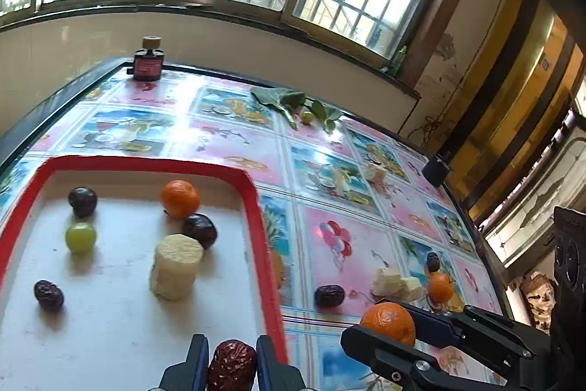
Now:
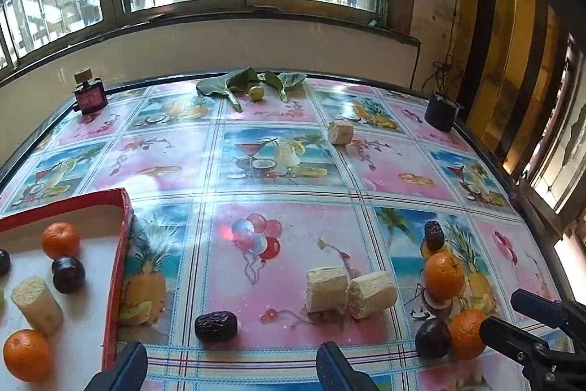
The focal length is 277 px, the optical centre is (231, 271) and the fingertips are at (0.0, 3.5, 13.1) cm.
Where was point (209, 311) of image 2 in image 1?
[323, 284]
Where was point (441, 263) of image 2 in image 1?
[442, 279]
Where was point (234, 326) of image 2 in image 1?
[343, 297]
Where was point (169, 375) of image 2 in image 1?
[299, 330]
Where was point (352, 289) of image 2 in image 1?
[402, 284]
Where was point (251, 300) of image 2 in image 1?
[341, 282]
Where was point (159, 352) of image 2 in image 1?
[289, 311]
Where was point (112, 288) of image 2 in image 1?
[259, 254]
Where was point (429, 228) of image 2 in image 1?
[431, 257]
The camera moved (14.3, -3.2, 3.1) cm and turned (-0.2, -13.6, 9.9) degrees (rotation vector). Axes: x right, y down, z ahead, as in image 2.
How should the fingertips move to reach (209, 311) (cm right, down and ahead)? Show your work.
In image 1: (323, 284)
Lens distortion: small
With the camera's turn undone = (323, 284) rotated by (0.2, 13.6, -9.9) degrees = (405, 260)
Shift in x = 405 - 209 = 196 px
Pixels from centre = 405 - 231 = 174 px
Depth = (focal length · move right - pixels from centre · move ahead) / shift = (277 · 14.3 - 174 · 3.1) / 196 = (3961.1 - 539.4) / 196 = 3421.7 / 196 = 17.5 cm
Right of the camera = (x - centre x) · depth / focal length = (209 - 231) · 17.5 / 277 = -1.4 cm
Down from the camera = (y - centre y) · depth / focal length = (311 - 271) · 17.5 / 277 = 2.5 cm
Offset = (right, down, depth) - fingertips = (-1.4, 2.5, 17.5) - (0.0, 3.5, 13.1) = (-1.4, -1.0, 4.4) cm
Would the fingertips close on that exact spot? no
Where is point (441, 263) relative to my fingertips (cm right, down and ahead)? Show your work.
In image 1: (442, 279)
Lens distortion: too large to triangulate
Depth by eye ≈ 15.9 cm
Right of the camera ≈ 15.2 cm
Down from the camera ≈ -0.6 cm
Offset = (right, down, depth) - fingertips = (15.2, -0.6, 15.9) - (0.0, 3.5, 13.1) = (15.2, -4.1, 2.8) cm
Would the fingertips close on that exact spot? no
